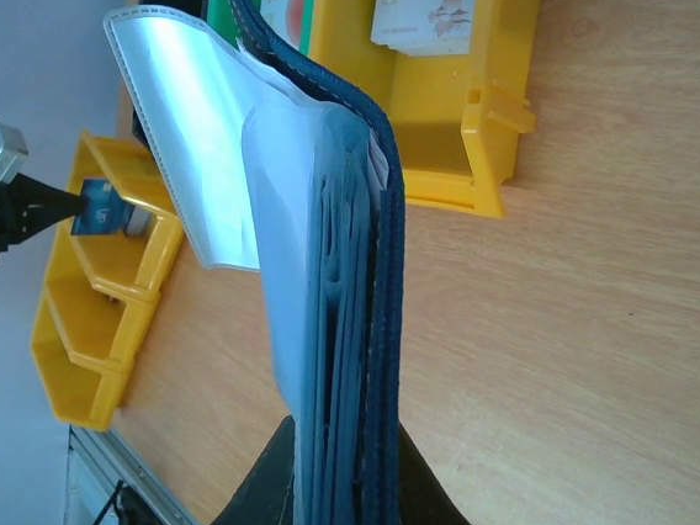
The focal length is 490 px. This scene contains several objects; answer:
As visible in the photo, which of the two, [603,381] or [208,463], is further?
[208,463]

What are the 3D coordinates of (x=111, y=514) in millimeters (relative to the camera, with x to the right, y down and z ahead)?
(-349, 369, 689)

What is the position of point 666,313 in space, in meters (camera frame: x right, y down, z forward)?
(0.161, 0.026, 0.249)

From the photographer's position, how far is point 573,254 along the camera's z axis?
0.910 feet

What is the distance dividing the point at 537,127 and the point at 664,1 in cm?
8.1

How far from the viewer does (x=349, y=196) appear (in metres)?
0.070

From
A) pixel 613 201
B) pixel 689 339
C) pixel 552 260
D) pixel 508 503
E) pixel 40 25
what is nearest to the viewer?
pixel 689 339

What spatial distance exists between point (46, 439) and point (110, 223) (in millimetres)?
447

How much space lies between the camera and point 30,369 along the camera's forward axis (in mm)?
725

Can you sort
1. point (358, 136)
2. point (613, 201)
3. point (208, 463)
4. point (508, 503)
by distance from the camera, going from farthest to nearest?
1. point (208, 463)
2. point (508, 503)
3. point (613, 201)
4. point (358, 136)

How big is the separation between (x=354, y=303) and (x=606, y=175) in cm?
24.7

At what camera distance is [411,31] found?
0.295 meters

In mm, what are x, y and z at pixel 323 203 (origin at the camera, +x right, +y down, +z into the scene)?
(-4, -8, 69)

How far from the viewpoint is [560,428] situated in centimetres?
28.4

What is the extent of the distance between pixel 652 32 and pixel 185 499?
0.617 m

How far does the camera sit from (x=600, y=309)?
26.8 cm

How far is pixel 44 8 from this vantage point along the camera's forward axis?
0.628m

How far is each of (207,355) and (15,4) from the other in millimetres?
516

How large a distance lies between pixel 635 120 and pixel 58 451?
92.3cm

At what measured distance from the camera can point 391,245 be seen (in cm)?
7.0

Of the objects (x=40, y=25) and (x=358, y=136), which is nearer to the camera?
(x=358, y=136)

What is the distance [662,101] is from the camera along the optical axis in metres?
0.248
